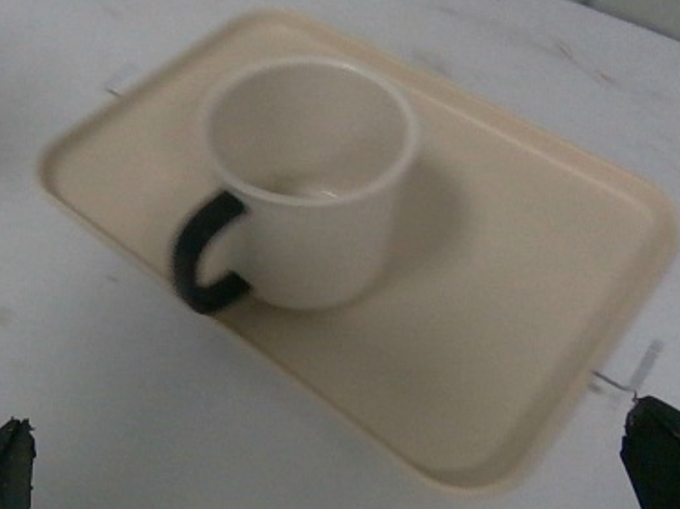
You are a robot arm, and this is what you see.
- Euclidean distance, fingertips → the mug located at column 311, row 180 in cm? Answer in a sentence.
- The fingertips are 31.9 centimetres from the mug located at column 311, row 180.
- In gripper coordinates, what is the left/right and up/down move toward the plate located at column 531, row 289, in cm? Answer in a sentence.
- To center the plate located at column 531, row 289 on the tool axis, the gripper moves 13.9 centimetres to the right and 12.7 centimetres down.
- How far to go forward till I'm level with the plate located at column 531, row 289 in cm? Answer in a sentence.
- I'd say 23.5 centimetres.
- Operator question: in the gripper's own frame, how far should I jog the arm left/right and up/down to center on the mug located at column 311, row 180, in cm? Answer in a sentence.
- In the gripper's own frame, pointing the fingers straight at the mug located at column 311, row 180 calls for a shift of 3.1 centimetres to the right and 9.6 centimetres down.
